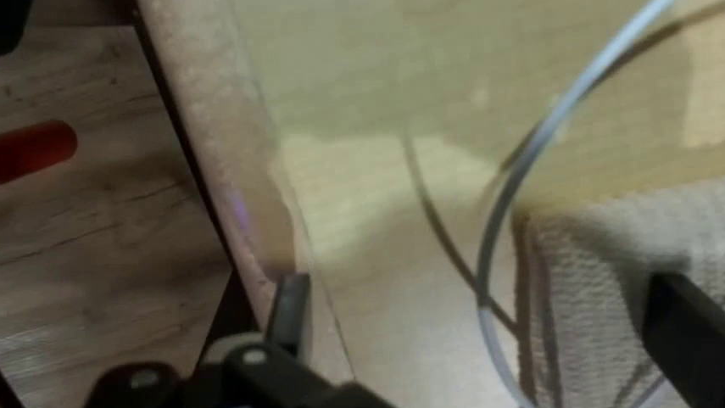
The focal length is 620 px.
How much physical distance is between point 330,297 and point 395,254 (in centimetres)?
2.2

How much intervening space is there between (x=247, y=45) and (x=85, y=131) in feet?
3.105

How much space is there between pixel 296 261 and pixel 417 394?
0.056 meters

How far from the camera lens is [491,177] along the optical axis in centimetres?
16.9

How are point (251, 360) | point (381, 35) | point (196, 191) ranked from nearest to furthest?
point (251, 360), point (381, 35), point (196, 191)

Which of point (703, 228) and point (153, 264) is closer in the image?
point (703, 228)

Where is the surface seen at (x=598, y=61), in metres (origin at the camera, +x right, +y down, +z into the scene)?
(0.061, -0.037, 0.162)

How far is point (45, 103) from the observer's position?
989 millimetres

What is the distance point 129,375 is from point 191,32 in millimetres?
86

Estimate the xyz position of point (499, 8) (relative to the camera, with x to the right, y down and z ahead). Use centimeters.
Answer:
(3.4, -4.8, 15.8)

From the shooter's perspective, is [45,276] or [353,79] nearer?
[353,79]

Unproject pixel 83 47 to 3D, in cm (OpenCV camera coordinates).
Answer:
(-42.6, -23.9, 96.9)

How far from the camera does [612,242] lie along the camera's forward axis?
0.163 metres

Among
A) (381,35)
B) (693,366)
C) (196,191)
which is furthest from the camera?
(196,191)

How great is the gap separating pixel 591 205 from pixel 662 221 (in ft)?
0.060

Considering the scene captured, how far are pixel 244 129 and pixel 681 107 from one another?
4.53 inches

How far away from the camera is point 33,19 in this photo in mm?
257

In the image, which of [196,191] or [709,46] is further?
[196,191]

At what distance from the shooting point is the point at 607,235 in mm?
163

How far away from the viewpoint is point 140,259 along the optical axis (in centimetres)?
106.4

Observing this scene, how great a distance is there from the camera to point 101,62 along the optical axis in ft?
3.200

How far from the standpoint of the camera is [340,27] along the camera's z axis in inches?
6.16

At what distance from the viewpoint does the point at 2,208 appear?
1.029 m
